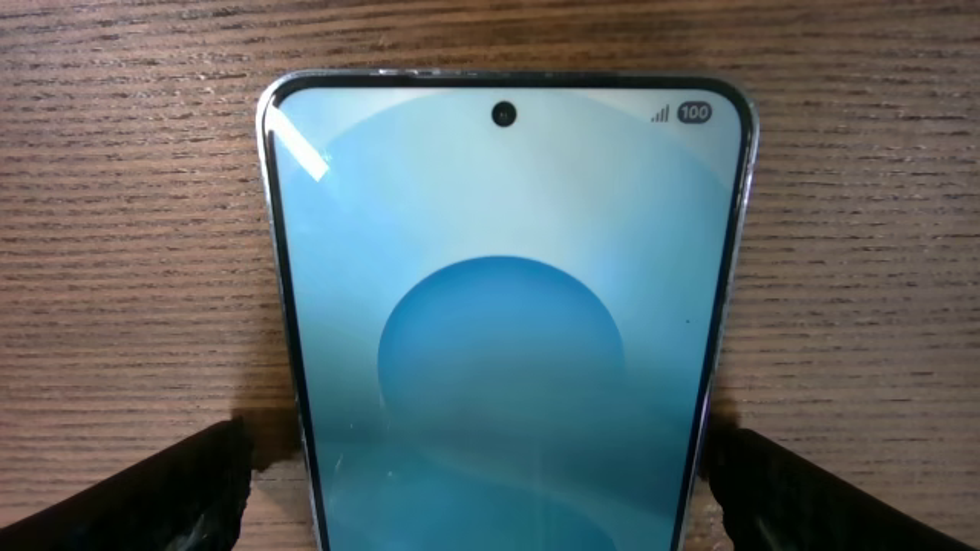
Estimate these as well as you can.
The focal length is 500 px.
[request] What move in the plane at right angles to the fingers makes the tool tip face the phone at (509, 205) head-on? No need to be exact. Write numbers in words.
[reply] zero inches to the right, two inches up
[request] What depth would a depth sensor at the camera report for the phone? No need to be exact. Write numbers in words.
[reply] three inches
